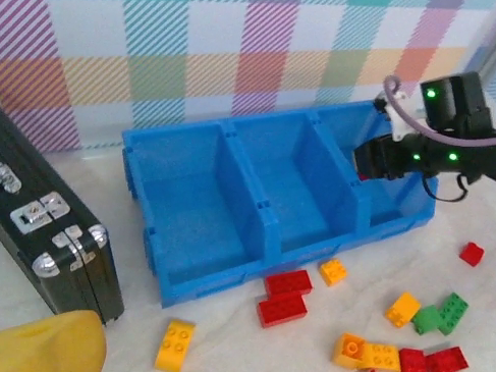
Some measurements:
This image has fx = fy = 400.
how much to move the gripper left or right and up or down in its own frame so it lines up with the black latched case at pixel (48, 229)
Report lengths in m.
Left 0.219 m and down 0.118 m.
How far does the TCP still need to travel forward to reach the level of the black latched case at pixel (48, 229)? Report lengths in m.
0.223 m.
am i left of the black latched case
Nope.
